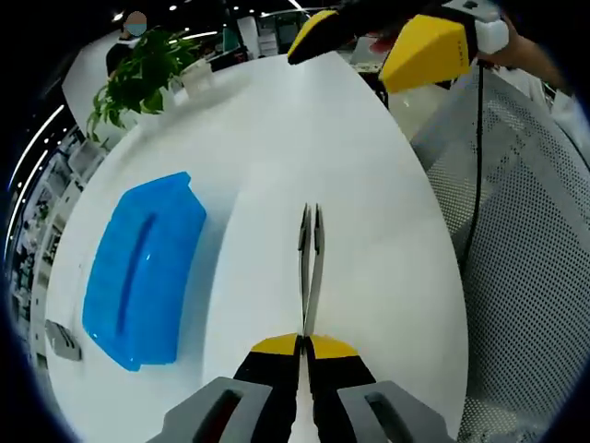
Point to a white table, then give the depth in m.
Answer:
(368,184), 0.185 m

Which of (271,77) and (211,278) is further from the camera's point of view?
(271,77)

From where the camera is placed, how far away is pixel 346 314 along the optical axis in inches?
5.08

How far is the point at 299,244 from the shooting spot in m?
0.16

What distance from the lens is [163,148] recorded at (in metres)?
0.30

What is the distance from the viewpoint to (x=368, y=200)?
175mm

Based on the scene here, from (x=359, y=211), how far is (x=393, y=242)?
0.133 feet

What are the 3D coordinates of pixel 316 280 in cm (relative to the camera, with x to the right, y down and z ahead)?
(0.8, 3.0, 14.3)

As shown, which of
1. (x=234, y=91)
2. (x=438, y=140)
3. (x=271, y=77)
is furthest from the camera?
(x=271, y=77)

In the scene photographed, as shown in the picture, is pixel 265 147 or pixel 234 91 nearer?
pixel 265 147

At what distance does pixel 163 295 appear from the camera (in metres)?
0.12

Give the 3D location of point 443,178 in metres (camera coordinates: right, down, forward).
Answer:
(0.168, -0.074, 0.186)

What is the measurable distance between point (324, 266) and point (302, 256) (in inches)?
0.74

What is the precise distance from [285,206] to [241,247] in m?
0.06

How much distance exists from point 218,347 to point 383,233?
164 mm

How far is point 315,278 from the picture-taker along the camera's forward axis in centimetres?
14.4

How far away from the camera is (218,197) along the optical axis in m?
0.20

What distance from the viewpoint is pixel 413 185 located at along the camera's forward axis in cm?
18.1
